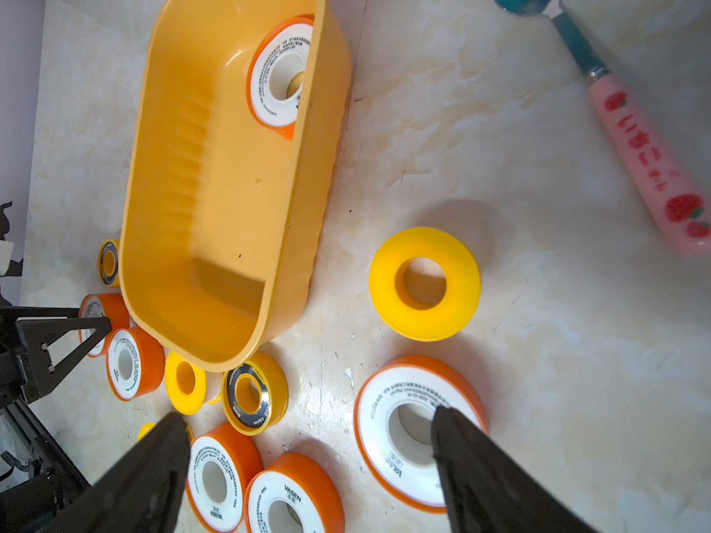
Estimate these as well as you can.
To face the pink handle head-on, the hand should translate 14.4 cm right and 6.8 cm up.
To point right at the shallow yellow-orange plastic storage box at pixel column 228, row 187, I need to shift 8.2 cm left and 1.7 cm up.
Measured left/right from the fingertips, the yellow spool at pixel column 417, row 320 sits 5.7 cm right.
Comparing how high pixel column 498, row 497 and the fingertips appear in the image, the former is lower.
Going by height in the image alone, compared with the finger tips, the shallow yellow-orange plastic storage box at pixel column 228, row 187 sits higher.
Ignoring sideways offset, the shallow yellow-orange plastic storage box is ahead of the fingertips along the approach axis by 21.8 cm.
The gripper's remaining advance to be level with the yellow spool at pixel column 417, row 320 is 7.1 cm.
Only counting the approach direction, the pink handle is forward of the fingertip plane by 7.5 cm.
